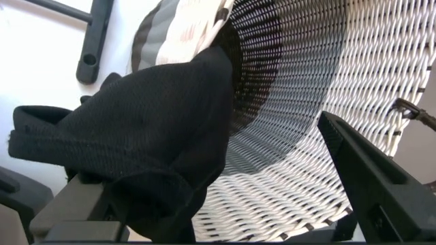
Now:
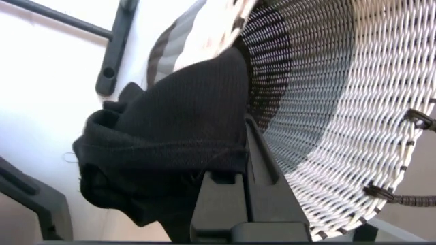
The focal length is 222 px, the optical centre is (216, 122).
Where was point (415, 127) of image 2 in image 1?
[403, 117]
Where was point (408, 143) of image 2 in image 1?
[395, 133]
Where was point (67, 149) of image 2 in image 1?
hidden
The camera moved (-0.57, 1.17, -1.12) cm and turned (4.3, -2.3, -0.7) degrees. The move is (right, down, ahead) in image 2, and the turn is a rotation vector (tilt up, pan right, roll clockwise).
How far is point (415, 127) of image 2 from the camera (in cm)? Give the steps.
In image 1: (403, 117)
Lens distortion: too large to triangulate
Depth ~ 30.8 cm
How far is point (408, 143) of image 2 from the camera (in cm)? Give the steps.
In image 1: (395, 133)
Lens distortion: small
Without the rotation = (395, 133) rotated by (-4.3, 2.3, 0.7) degrees = (411, 153)
Shift in y = 153 - 143 = 10 px
Pixels from centre = 153 - 122 = 31 px
Depth = (focal length * move down - pixels from centre * move ahead) / shift = (222 * 1.17 - 31 * (-1.12)) / 10 = (259.74 - (-34.72)) / 10 = 294.46 / 10 = 29.4 cm
